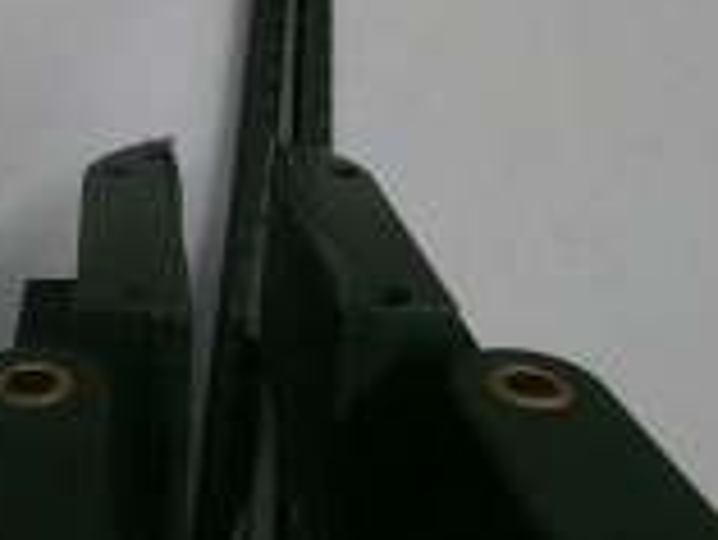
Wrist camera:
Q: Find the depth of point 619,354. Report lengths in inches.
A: 5.5 inches
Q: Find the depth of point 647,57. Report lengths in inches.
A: 6.5 inches
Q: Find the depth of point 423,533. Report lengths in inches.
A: 3.1 inches
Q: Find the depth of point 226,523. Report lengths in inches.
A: 3.7 inches
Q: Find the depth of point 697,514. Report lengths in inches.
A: 2.6 inches
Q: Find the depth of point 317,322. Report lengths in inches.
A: 3.2 inches
